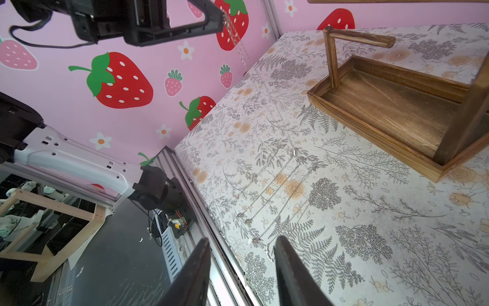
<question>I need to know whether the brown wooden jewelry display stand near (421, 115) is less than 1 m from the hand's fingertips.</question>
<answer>yes</answer>
